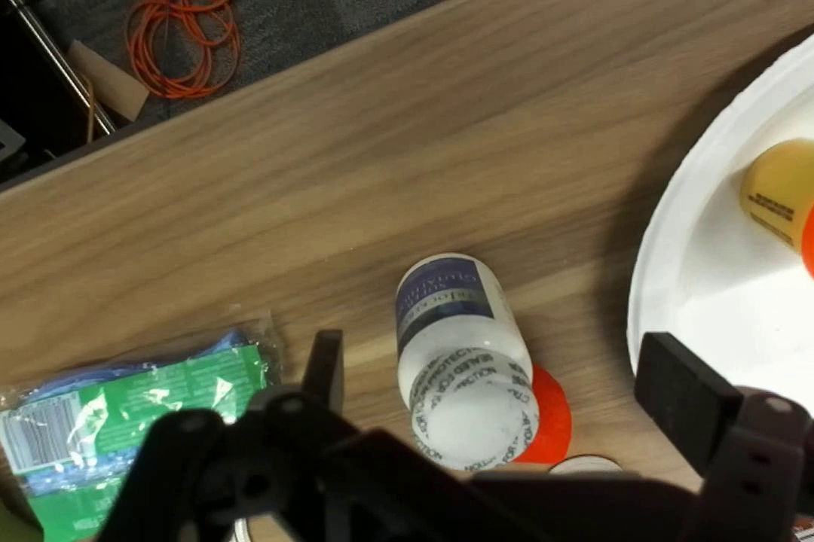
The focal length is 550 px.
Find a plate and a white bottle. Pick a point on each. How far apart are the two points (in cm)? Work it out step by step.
Plate: at (722, 331), depth ≈ 25.3 cm
White bottle: at (457, 345), depth ≈ 17.6 cm
Gap across the image ≈ 13.0 cm
Depth gap = 25.3 - 17.6 = 7.7 cm
Total distance = √(gap across the image² + depth gap²) = √(13.0² + 7.7²) = 15.1 cm
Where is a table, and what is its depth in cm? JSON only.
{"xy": [243, 225], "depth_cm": 22.9}
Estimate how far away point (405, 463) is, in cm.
8.9
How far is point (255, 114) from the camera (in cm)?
20.9
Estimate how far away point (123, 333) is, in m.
0.252
